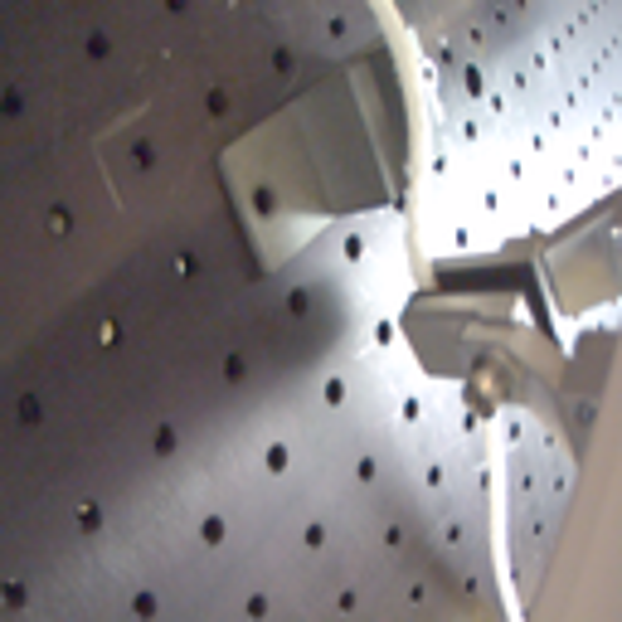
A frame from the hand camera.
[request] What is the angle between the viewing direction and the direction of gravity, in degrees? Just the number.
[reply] 34
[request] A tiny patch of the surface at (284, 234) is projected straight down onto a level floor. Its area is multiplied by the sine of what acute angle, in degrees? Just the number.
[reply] 89
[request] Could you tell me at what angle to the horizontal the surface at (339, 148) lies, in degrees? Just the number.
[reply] 88
